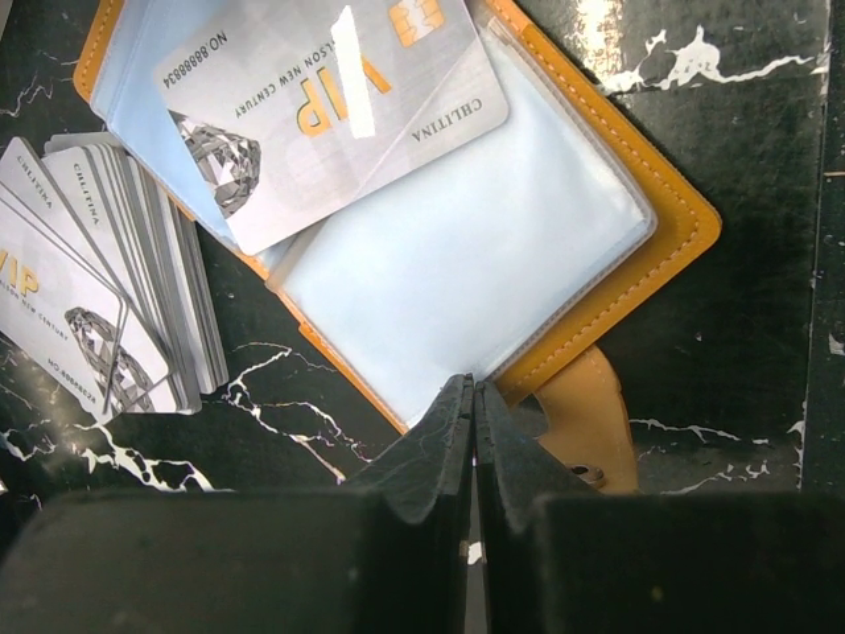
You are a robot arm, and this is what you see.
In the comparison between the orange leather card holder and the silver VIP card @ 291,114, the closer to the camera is the orange leather card holder.
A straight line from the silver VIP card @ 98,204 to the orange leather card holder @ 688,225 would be 165 millimeters long.
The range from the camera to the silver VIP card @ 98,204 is 168 millimeters.
